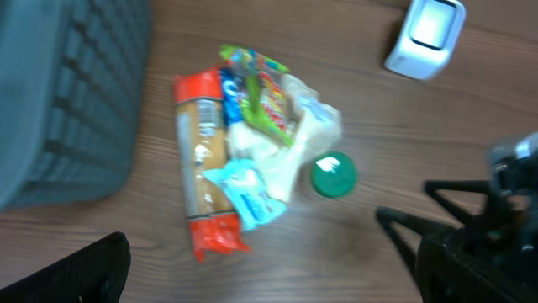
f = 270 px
**Q: in the gripper frame, how should the end effector translate to align with the grey basket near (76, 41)?**
left: 6.6 in; up: 2.2 in

**If I'm looking through this camera, how far away is the packet near (212, 215)?**
about 15.3 in

**Please report the distance between the lens and the candy bag near (238, 179).**
about 15.3 in

